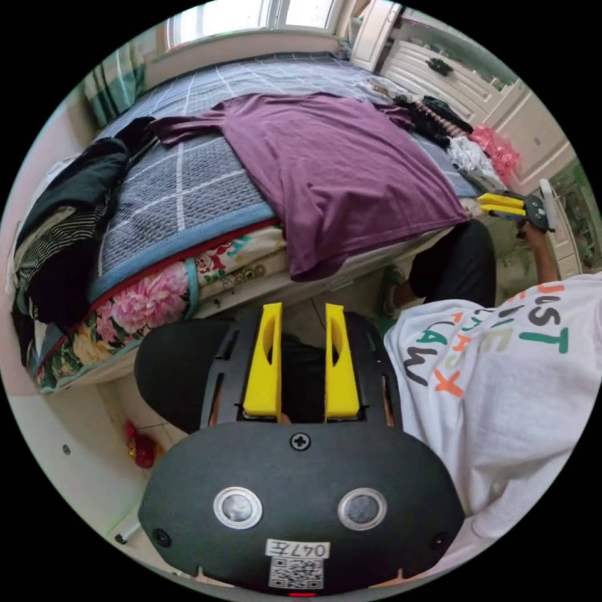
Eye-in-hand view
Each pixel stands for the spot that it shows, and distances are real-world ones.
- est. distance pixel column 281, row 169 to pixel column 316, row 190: 3.0 inches
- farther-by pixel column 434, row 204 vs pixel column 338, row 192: 2.8 inches
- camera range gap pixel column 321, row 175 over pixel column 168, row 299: 2.0 inches
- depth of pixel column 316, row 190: 9.7 inches
